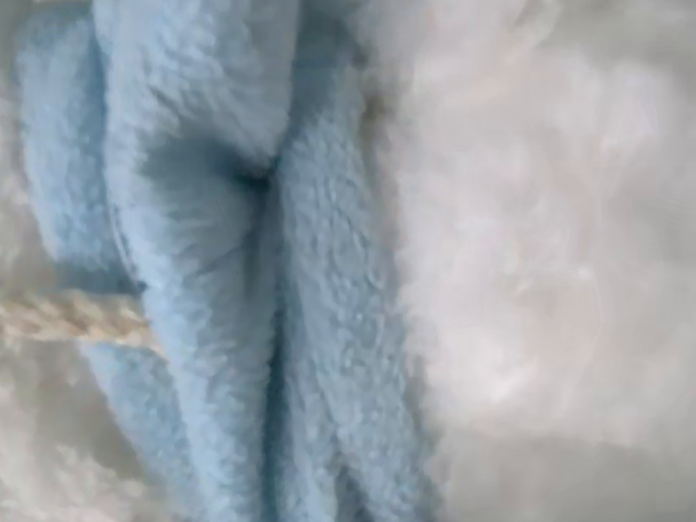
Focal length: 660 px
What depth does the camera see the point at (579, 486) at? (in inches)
The point at (579, 486) sits about 3.4 in away.
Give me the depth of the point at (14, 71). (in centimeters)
It's roughly 9.9 cm from the lens.
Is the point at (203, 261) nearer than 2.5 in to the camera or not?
No
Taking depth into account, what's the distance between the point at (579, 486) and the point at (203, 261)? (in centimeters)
I'd say 5.6 cm.
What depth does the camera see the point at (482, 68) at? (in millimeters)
Depth: 82 mm.
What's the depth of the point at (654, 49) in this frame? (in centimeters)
Estimated at 7.7 cm.
